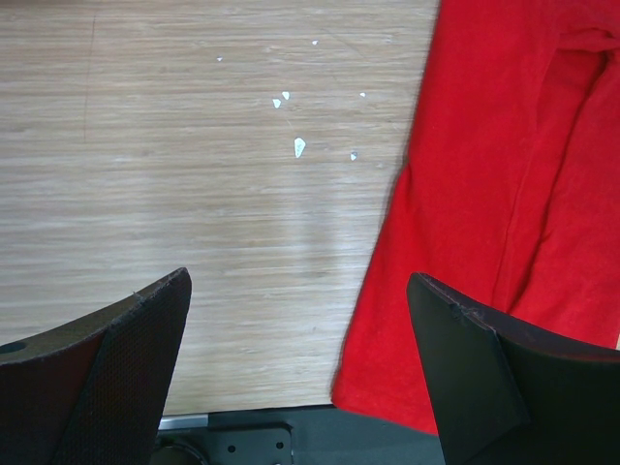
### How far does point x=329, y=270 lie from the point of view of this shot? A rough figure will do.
Approx. 326 millimeters

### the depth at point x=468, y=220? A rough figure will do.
Approx. 329 millimeters

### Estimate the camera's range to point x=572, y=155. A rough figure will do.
Approx. 334 millimeters

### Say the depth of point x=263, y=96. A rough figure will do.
Approx. 318 millimeters

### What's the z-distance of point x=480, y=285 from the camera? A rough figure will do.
Approx. 333 millimeters

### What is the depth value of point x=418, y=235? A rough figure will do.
Approx. 326 millimeters

